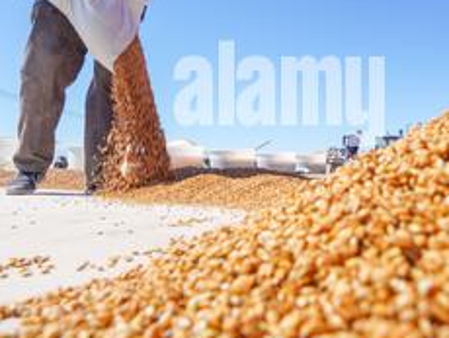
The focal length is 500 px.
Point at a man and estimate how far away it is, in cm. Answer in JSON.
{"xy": [55, 28], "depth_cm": 237.9}
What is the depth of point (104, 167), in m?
2.577
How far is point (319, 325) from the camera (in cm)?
80.5
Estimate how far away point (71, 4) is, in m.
2.298
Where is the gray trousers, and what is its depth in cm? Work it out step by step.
Position in the image: (51, 92)
Edge pixels: (51, 4), (88, 182)
Size in pixels = √((88 − 51)² + (182 − 4)²) = 182 px
Actual size ≈ 86.7 cm
Distance from the camera = focal length × actual size ÷ size in pixels = 500 × 86.7 ÷ 182 = 238.2 cm
